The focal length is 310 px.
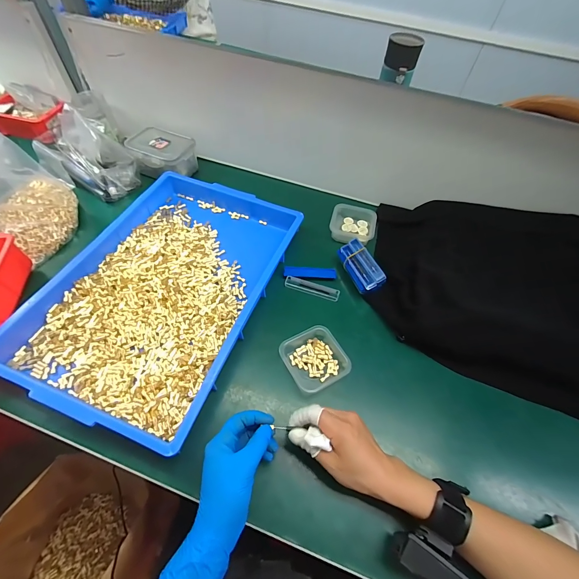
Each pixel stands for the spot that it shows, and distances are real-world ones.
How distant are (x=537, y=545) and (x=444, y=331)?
0.280 m

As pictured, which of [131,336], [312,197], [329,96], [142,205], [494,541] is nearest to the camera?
[494,541]

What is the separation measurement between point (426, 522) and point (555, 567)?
0.114m

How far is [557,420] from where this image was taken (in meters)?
0.427

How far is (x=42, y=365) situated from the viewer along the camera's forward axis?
0.411m

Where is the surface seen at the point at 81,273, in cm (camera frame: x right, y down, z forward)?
(-32.3, -2.5, 47.6)

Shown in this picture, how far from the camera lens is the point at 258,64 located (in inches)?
29.08

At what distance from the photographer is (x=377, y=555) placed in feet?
1.096

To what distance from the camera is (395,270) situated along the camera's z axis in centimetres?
52.5

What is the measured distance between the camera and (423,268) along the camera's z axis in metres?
0.530

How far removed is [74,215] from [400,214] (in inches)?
24.14

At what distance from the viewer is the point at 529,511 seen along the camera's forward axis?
1.682ft

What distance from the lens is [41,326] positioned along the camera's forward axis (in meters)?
0.437

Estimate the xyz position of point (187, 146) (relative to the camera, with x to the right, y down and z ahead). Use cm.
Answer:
(-21.0, -29.5, 62.9)

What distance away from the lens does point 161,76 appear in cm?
70.0

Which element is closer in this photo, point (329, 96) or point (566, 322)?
point (566, 322)

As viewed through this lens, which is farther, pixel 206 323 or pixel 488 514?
pixel 206 323

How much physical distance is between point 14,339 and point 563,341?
82.1 cm

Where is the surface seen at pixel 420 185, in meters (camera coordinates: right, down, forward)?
(0.422, -0.336, 0.986)

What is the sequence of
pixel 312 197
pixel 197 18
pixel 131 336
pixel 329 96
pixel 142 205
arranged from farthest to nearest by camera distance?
pixel 197 18 > pixel 329 96 > pixel 312 197 > pixel 142 205 > pixel 131 336

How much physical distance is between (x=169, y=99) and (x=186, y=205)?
13.09 inches

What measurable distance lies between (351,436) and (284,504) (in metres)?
0.119
